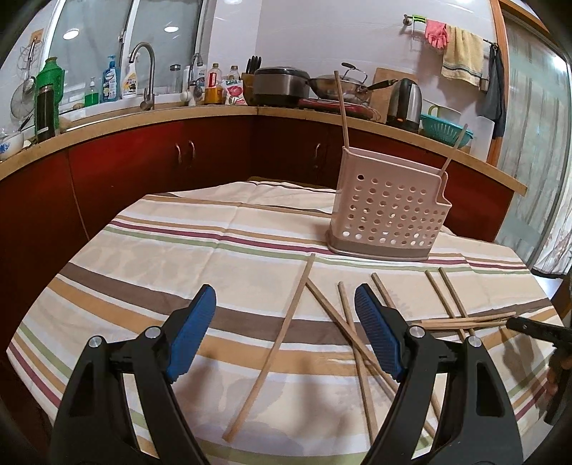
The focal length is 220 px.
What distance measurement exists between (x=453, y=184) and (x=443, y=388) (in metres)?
0.662

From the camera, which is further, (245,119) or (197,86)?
(197,86)

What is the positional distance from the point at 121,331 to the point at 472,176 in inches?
35.21

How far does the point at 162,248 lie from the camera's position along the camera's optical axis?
28.4cm

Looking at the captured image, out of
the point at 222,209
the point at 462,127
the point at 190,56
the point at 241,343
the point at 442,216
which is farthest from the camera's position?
the point at 190,56

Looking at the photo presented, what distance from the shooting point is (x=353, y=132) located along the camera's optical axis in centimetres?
69.7

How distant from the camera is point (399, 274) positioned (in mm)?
284

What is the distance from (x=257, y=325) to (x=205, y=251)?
13.6 centimetres

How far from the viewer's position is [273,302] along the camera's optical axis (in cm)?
23.0

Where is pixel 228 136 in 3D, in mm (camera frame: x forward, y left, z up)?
(808, 230, 381)

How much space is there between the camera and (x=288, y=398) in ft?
0.463

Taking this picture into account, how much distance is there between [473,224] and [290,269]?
71.2cm

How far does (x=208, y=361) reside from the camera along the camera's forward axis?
161mm

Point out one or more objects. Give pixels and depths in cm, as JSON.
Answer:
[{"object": "pink perforated holder", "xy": [388, 209], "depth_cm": 27.2}, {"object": "red-fronted kitchen counter", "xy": [215, 118], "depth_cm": 71.3}, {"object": "kettle", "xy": [406, 98], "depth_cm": 64.4}, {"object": "striped tablecloth", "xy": [200, 258], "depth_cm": 27.7}, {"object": "faucet", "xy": [152, 77], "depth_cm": 73.2}]

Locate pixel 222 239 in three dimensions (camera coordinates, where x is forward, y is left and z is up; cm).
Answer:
(31.9, 9.4, -1.2)

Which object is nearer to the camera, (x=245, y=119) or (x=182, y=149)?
(x=182, y=149)

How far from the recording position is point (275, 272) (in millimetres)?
271

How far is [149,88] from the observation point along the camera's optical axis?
760 mm
